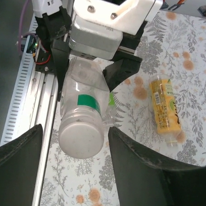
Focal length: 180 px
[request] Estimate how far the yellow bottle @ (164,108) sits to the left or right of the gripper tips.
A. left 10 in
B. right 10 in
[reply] B
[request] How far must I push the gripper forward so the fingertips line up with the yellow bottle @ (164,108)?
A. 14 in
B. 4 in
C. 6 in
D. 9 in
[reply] D
